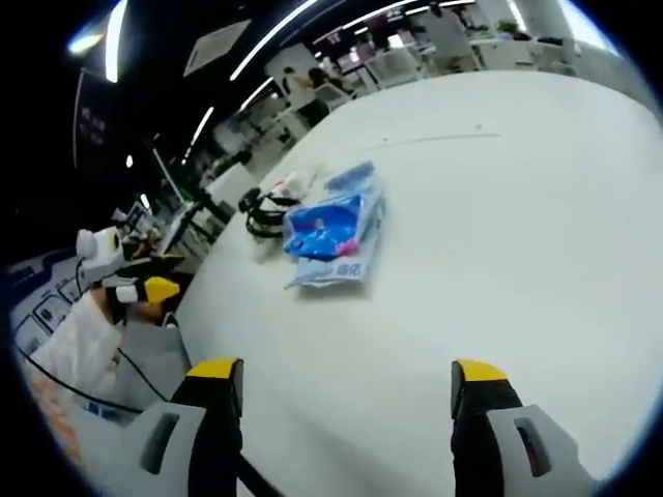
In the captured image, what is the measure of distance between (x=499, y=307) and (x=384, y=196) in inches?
8.38

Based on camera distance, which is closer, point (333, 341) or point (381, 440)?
point (381, 440)

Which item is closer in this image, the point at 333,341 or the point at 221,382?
the point at 221,382

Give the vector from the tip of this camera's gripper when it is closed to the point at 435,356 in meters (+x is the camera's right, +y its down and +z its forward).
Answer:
(0.062, 0.024, 0.024)

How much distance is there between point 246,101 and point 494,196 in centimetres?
536.2

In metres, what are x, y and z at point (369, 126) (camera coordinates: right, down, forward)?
(0.071, -0.361, 0.521)

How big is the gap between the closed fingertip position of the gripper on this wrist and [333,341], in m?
0.091

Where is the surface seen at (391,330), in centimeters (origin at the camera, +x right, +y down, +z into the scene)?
(4.3, 6.5, 18.7)

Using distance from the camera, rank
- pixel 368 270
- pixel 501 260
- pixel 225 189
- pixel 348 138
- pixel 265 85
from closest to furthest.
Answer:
1. pixel 501 260
2. pixel 368 270
3. pixel 348 138
4. pixel 225 189
5. pixel 265 85

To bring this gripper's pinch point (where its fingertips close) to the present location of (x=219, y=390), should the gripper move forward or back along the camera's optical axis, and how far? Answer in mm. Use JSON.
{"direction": "back", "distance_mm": 60}

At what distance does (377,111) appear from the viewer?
23.06 inches

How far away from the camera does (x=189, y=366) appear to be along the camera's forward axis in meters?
0.363

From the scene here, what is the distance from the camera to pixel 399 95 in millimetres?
605

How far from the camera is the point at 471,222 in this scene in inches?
7.95

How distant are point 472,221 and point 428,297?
9.9cm

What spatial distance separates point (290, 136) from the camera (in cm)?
400.7

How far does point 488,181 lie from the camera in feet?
0.712

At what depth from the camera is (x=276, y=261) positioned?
0.355 meters

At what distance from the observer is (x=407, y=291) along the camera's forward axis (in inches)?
7.91

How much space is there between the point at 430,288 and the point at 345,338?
0.095 meters

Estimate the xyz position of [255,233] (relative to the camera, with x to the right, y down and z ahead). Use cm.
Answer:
(-14.6, -4.1, 34.2)

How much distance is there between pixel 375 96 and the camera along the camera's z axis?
0.752 m

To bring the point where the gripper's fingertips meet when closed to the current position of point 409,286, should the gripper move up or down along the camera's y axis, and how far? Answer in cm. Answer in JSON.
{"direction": "up", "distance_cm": 2.8}

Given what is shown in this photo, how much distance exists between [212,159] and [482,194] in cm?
540.5

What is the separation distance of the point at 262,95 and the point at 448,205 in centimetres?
527.8

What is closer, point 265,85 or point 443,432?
point 443,432

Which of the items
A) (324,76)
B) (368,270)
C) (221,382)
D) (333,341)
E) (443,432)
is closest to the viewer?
(221,382)
